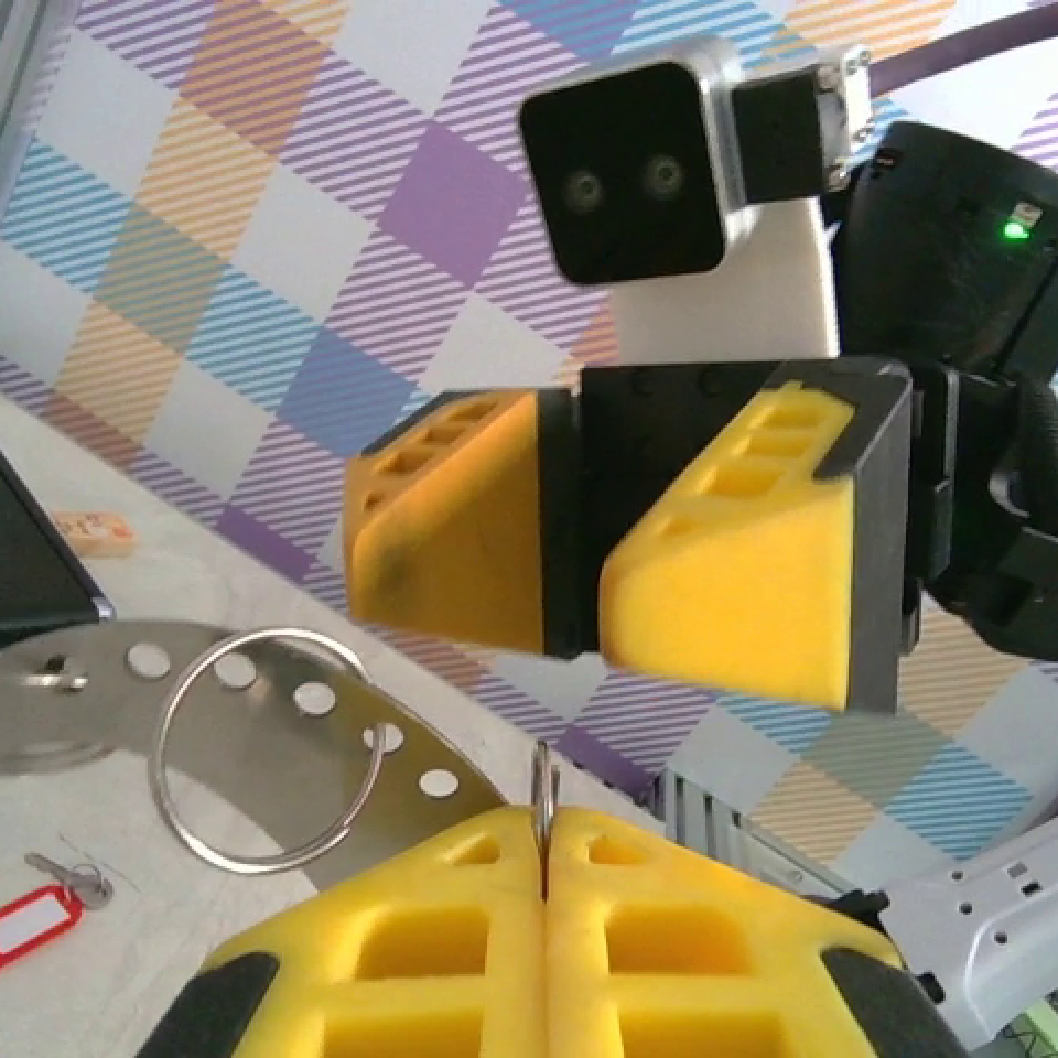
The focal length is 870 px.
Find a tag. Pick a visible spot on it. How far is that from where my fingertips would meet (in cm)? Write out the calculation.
Where the fingertips would meet: at (543, 859), depth ≈ 9.3 cm
Tag: at (16, 929), depth ≈ 34.3 cm
Ahead = object depth − fingertip depth = 34.3 − 9.3 = 25.0 cm
Right of the fingertips ≈ -20.9 cm
Down from the fingertips ≈ 12.4 cm
Total distance = √(ahead² + right² + down²) = √(25.0² + (-20.9)² + 12.4²) = 34.9 cm
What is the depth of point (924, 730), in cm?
72.0
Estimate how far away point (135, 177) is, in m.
0.67
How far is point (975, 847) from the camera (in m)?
0.75
